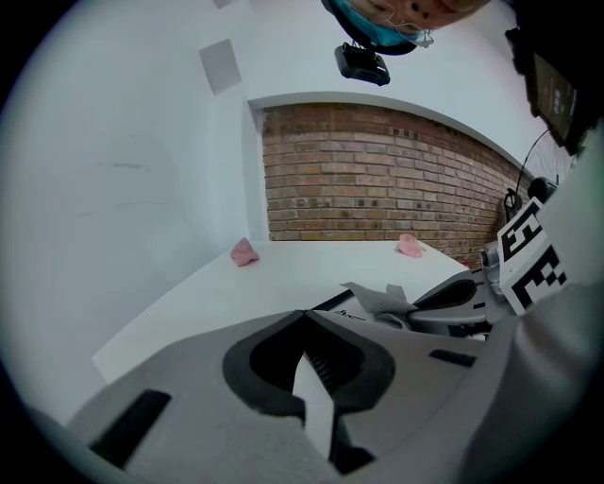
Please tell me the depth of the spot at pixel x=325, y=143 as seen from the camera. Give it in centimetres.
It's 64.8 centimetres away.

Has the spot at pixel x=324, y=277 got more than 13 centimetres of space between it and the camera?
yes

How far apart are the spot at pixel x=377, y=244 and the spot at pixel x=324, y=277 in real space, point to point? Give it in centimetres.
Approximately 32.3 centimetres.

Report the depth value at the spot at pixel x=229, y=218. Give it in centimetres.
It's roughly 57.8 centimetres from the lens.

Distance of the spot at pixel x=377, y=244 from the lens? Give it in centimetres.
Looks like 51.5 centimetres.

